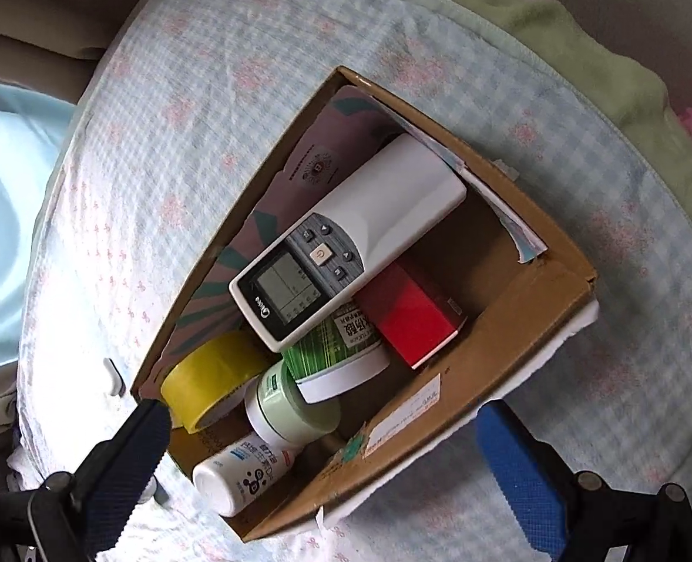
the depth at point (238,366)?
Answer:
About 26.4 centimeters from the camera.
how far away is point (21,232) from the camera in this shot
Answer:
Looks like 72.4 centimeters.
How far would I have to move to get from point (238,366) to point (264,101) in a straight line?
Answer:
It's about 24.2 centimeters.
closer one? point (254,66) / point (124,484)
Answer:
Point (124,484), it seems.
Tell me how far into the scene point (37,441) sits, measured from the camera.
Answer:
Its depth is about 71.0 centimeters.
